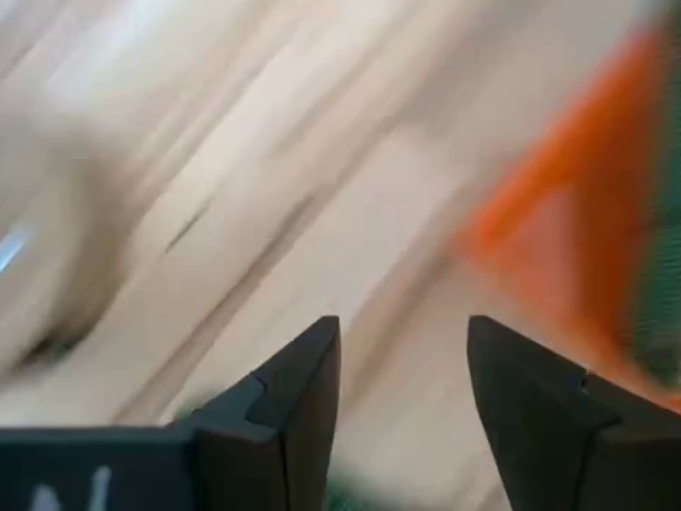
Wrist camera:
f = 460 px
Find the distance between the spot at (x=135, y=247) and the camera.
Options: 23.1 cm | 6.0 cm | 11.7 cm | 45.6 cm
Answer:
23.1 cm
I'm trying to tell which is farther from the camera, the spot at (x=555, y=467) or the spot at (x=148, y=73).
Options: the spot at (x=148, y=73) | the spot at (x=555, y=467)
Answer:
the spot at (x=148, y=73)
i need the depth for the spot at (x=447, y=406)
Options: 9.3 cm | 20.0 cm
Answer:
20.0 cm
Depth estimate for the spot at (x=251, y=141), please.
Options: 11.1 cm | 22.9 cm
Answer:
22.9 cm
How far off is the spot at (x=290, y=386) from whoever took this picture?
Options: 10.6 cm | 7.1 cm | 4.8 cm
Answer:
7.1 cm
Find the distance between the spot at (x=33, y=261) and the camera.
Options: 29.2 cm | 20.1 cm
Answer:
20.1 cm
